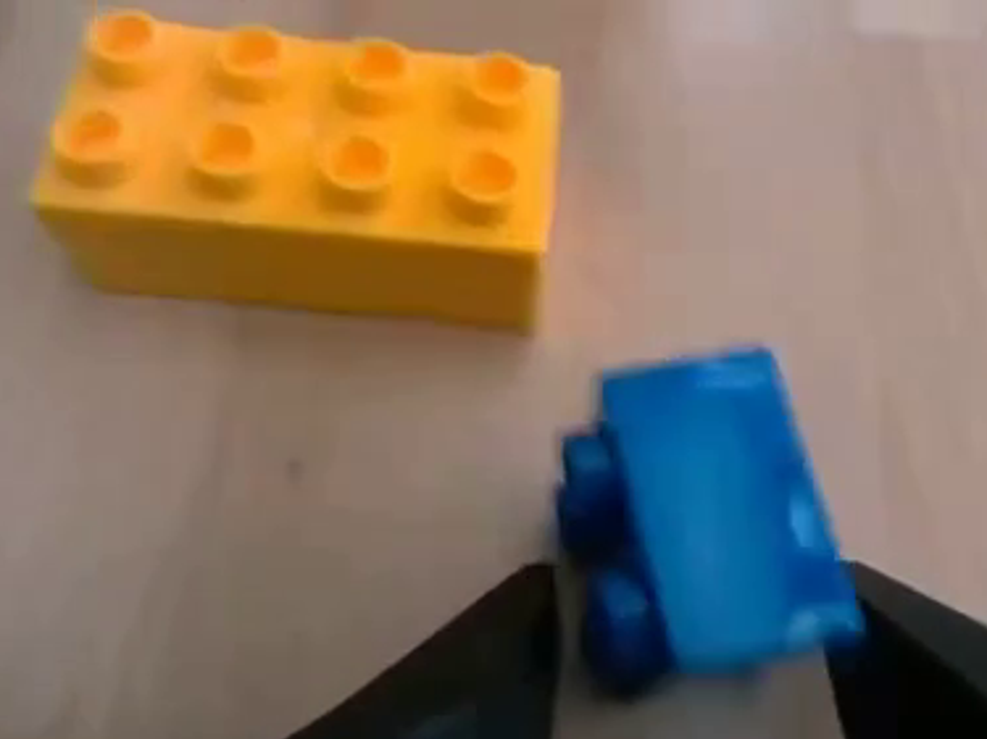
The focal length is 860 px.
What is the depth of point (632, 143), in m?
0.138
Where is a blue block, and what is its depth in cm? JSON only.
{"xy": [714, 537], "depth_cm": 8.6}
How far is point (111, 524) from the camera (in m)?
0.107
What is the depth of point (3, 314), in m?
0.116
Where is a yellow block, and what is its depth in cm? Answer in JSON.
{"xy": [301, 161], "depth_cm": 10.5}
